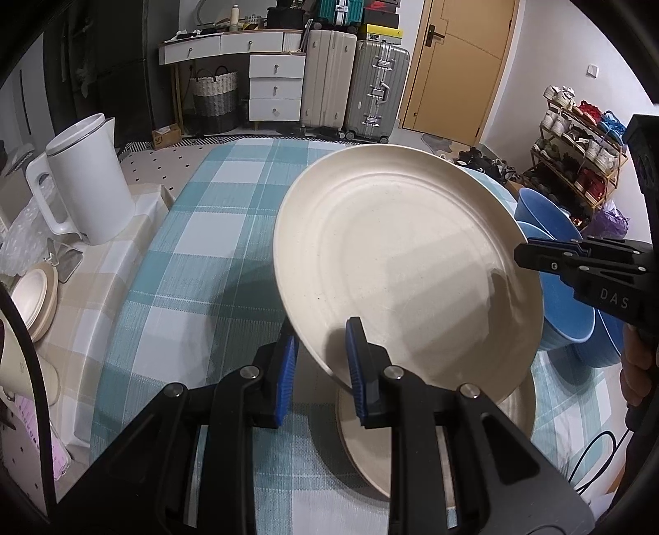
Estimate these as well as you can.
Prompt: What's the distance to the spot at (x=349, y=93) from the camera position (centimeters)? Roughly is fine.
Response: 168 cm

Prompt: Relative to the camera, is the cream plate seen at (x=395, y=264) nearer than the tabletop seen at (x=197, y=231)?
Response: yes

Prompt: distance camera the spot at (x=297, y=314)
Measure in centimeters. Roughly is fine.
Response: 12 cm

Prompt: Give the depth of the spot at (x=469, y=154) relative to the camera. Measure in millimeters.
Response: 1962 mm

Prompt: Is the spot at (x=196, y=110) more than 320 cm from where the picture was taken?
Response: no

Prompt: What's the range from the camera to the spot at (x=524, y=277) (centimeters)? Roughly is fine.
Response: 17 cm

